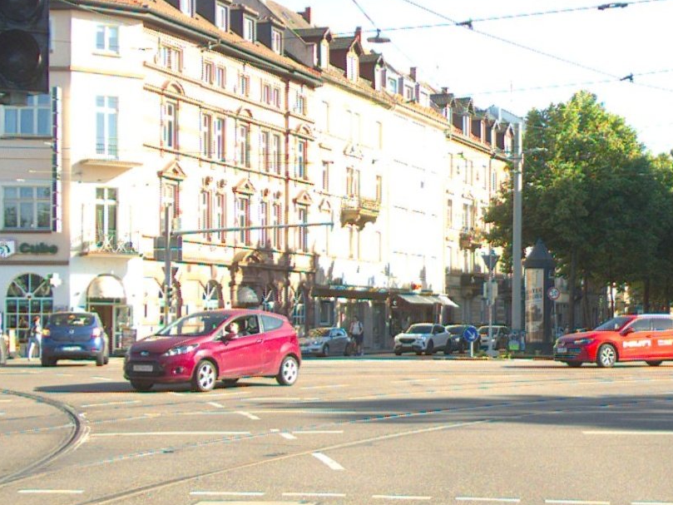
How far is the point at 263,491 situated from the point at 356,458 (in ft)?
8.80

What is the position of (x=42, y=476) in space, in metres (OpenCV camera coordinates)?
(-2.56, 1.88, 12.23)

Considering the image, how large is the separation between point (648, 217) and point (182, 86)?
23.9 metres

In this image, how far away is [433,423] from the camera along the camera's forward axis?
57.0 ft

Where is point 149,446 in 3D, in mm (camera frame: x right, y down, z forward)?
(-2009, 2007, 14896)

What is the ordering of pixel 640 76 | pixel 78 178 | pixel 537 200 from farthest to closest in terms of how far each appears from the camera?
pixel 537 200 → pixel 78 178 → pixel 640 76

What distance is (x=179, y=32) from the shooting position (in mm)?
63966

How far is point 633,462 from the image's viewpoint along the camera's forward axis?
1326 cm

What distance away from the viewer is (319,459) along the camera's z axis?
13.2m

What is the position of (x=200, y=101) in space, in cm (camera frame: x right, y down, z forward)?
(-642, -685, 6634)

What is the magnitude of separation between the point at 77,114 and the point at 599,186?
25.9 metres

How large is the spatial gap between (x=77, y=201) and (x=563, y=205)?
2279cm

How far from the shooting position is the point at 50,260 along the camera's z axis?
5949cm

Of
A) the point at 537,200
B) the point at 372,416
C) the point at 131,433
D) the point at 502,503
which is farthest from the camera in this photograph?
the point at 537,200

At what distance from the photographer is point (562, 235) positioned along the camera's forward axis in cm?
6894

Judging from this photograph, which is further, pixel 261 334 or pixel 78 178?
pixel 78 178

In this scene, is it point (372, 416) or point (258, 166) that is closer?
point (372, 416)

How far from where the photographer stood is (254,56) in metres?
69.9

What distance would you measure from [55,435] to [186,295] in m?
47.9

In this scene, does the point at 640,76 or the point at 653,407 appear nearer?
the point at 653,407

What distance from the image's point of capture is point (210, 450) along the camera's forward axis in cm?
1441

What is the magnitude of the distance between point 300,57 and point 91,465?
66.4 meters

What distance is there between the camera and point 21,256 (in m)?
59.7
